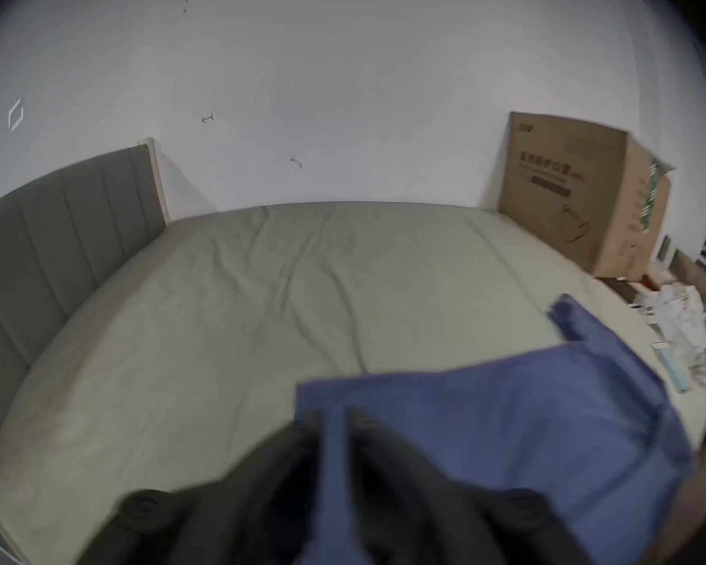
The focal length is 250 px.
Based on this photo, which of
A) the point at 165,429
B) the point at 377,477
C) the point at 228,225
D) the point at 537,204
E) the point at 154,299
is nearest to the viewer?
the point at 377,477

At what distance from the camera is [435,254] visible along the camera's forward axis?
0.566m

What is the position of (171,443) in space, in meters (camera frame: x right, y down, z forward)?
(-0.186, 0.164, 0.178)

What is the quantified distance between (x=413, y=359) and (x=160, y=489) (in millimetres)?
321

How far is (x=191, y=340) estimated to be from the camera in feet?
1.009

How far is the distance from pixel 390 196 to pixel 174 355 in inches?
37.27

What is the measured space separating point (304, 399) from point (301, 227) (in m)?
0.518

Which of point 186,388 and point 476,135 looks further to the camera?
point 476,135

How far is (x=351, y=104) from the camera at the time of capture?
0.798m

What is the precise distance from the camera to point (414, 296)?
1.372ft

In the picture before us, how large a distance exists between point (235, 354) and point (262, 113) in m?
0.876

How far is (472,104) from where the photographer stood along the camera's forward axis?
0.825 m

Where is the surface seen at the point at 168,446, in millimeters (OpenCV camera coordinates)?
(-188, 166, 175)

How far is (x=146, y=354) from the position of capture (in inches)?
10.80

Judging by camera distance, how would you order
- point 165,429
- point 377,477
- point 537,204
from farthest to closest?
1. point 537,204
2. point 165,429
3. point 377,477

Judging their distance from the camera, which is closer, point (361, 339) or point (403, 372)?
point (403, 372)

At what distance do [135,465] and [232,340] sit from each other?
20.7 cm

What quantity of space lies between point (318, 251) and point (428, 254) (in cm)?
25.0

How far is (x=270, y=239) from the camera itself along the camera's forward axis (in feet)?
1.978

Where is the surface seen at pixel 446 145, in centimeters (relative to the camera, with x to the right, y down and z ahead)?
(39.1, -56.9, 92.0)

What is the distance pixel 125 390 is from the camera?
218 millimetres

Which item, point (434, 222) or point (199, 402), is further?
point (434, 222)

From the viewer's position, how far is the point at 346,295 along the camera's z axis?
412 mm
